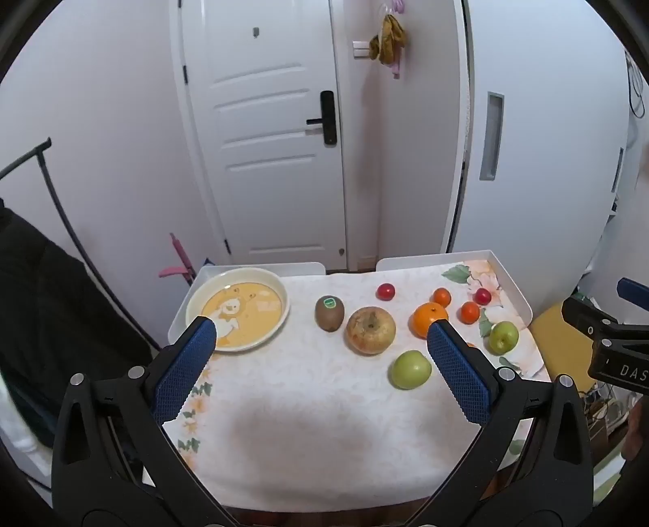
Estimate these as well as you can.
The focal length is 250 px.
Prompt: How far away does pixel x=406, y=198 sit from the point where this was shot? Give it in metres. Leave out the unit.
Response: 0.825

Prompt: How far away does the bowl at x=239, y=310 sit from the point where this was shot? Give it in metres. Leave out the unit.
Response: 0.437

Prompt: How far away does the desk at x=308, y=446 sit from the point where this was shot? Give it in metres. Leave out the unit.
Response: 0.242

Prompt: How far away does pixel x=234, y=154 sit from the point where this was shot? Give it in metres. Leave out the unit.
Response: 1.174

Prompt: How far away does the white door at x=264, y=134 sit from the point where this was shot? Give it in metres. Leave out the unit.
Response: 1.122

